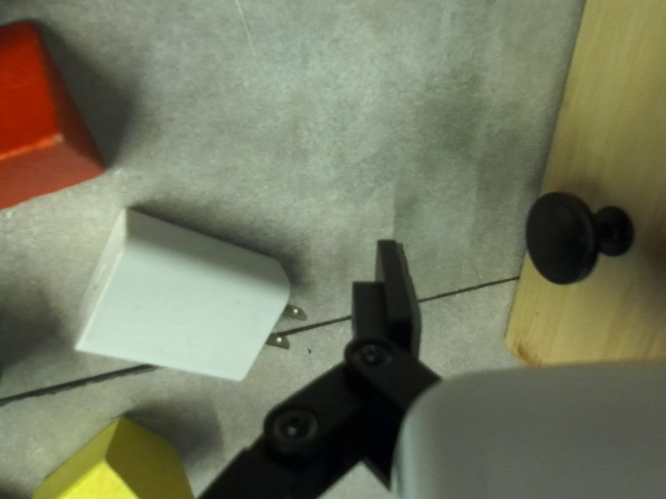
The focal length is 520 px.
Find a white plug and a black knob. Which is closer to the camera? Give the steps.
White plug: pixel (182, 298), depth: about 14.8 cm
Black knob: pixel (561, 238), depth: about 17.8 cm
Compare the depths: 14.8 < 17.8
Closer to the camera: white plug
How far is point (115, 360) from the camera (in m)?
0.18
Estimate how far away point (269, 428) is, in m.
0.10
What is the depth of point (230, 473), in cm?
9.0
